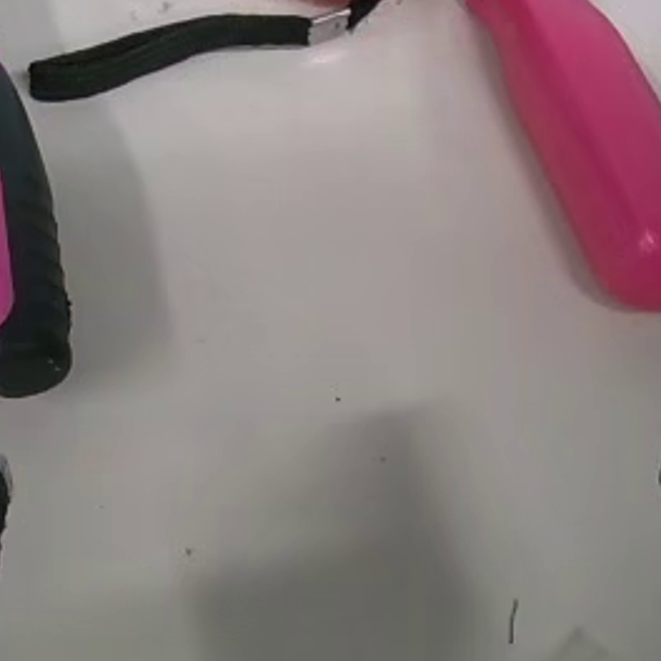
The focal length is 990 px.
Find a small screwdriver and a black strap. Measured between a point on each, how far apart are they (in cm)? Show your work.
Small screwdriver: at (644, 214), depth ≈ 16.4 cm
Black strap: at (88, 71), depth ≈ 16.9 cm
Offset in the image plane ≈ 9.7 cm
Depth offset = 16.9 - 16.4 = 0.5 cm
Straight-line distance = sqrt(offset in the image plane^2 + depth offset^2) = sqrt(9.7^2 + 0.5^2) = 9.7 cm
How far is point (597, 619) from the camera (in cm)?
13.8
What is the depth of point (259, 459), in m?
0.14
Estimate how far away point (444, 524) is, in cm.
14.0
